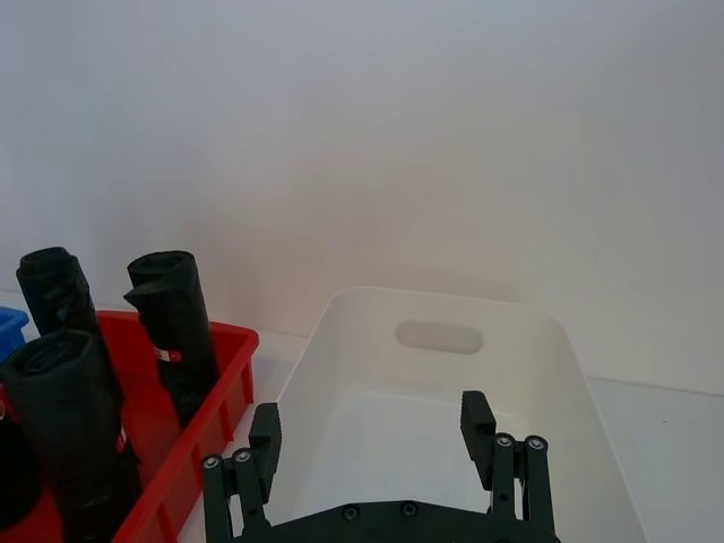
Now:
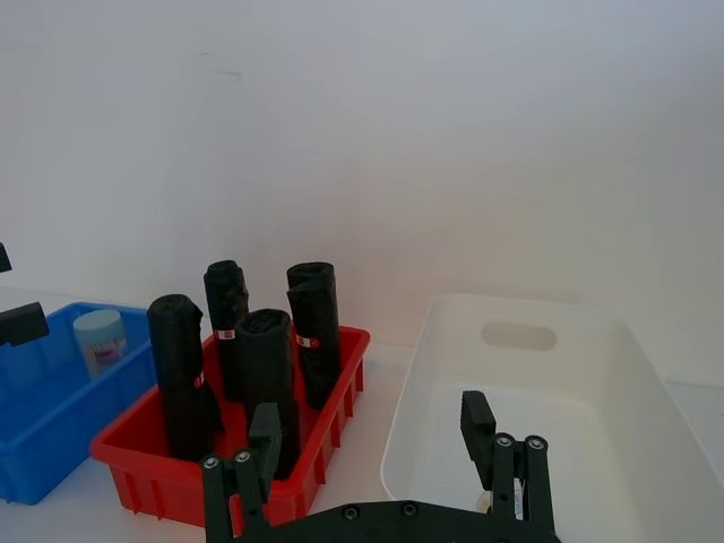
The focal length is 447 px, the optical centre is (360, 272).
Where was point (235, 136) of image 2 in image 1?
[84, 75]
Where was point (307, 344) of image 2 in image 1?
[165, 357]
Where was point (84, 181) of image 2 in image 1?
out of view
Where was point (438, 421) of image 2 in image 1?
[337, 445]
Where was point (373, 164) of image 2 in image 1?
[264, 118]
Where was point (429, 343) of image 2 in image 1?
[326, 350]
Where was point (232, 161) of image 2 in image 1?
[85, 109]
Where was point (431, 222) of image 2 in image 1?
[339, 193]
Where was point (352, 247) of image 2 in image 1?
[245, 222]
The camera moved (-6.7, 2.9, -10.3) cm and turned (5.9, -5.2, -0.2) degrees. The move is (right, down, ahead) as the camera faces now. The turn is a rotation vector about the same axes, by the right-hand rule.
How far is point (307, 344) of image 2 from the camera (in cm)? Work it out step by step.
Match in image 1: (165, 357)
Lens distortion: small
Without the rotation = (165, 357) rotated by (-5.9, 5.2, 0.2) degrees = (207, 401)
Disparity in x = 207 − 307 = -100 px
Pixels from centre = 207 − 360 = -153 px
Depth = (focal length × move right − pixels from centre × move ahead) ÷ disparity = (447 × (-6.7) − (-153) × (-10.3)) ÷ (-100) = (-2994.9 − 1575.9) ÷ (-100) = -4570.8 ÷ (-100) = 45.7 cm
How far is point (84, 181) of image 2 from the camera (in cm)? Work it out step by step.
Match in image 1: out of view, so can't triangulate
Depth by eye ≈ 66.9 cm
